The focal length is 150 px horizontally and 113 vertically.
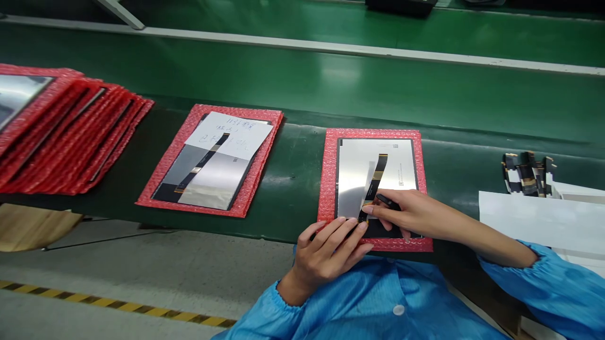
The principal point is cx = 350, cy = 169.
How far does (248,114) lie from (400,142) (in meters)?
0.33

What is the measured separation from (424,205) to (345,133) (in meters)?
0.22

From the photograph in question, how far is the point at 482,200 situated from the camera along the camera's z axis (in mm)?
274

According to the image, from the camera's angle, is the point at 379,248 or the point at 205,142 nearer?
the point at 379,248

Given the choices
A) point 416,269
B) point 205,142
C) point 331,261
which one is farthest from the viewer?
point 416,269

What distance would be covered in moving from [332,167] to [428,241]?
9.22 inches

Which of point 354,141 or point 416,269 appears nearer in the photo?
point 354,141

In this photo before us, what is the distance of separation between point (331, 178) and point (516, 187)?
1.145ft

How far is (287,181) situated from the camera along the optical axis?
28.3cm

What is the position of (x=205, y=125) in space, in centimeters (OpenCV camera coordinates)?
(-30.2, -12.2, 30.8)

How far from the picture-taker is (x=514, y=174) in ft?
0.94

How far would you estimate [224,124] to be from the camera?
12.07 inches

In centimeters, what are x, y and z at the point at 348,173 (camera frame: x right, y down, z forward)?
(-0.2, 1.0, 27.5)

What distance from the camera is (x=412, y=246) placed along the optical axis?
0.24 meters

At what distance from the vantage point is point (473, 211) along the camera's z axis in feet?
0.88

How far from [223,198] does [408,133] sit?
0.39m

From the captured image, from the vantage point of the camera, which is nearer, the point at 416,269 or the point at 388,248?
the point at 388,248

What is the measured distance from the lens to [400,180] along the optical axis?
0.27 meters

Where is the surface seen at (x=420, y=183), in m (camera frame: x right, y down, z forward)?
(0.133, 0.035, 0.275)

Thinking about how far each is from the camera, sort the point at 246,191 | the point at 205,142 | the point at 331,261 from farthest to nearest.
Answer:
the point at 205,142
the point at 246,191
the point at 331,261

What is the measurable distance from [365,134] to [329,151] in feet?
0.28

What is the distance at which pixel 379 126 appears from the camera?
12.67 inches

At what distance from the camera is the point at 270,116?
31.1cm
